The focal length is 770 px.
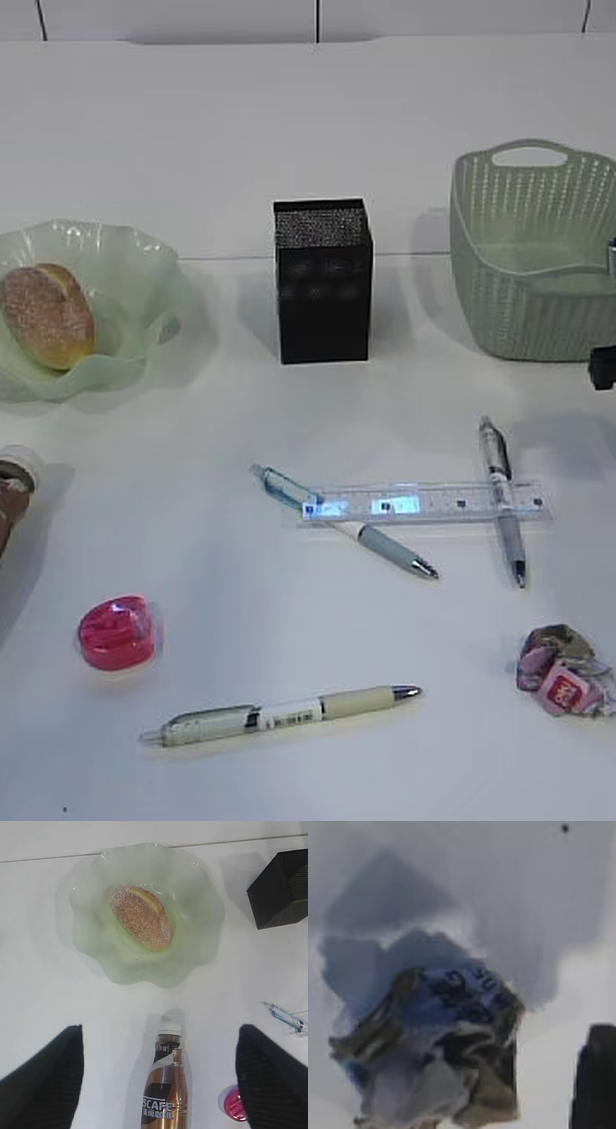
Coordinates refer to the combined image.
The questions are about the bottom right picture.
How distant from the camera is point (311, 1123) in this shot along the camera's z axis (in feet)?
0.496

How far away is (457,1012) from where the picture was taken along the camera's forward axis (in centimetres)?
13.1

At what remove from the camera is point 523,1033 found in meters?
0.147

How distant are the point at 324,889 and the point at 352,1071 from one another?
3.1cm

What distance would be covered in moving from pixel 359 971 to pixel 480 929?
0.076ft

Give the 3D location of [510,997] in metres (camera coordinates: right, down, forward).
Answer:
(0.008, 0.004, 0.137)

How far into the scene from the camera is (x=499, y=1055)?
131mm

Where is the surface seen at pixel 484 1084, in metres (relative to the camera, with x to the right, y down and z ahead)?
(0.003, 0.017, 0.129)

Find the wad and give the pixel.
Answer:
(430, 1060)

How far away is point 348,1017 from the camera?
14.2cm

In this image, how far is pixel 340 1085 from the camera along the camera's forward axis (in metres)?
0.148

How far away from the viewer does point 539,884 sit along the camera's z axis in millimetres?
135

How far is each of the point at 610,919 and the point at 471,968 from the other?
26 millimetres

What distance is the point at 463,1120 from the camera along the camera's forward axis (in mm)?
131
